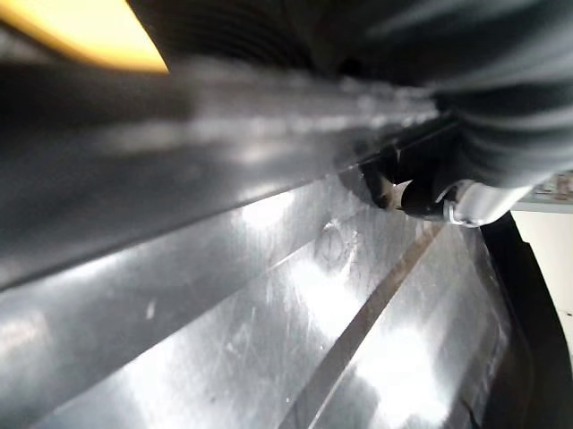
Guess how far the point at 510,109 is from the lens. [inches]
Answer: The point at 510,109 sits about 2.8 in away.
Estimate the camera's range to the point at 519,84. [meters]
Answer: Maybe 0.062 m.
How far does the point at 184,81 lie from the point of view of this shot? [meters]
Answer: Estimated at 0.086 m.
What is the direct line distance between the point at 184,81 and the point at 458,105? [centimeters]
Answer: About 8.2 cm.
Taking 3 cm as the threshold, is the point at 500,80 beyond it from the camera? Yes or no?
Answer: Yes
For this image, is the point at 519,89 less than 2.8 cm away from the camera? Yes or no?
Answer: No
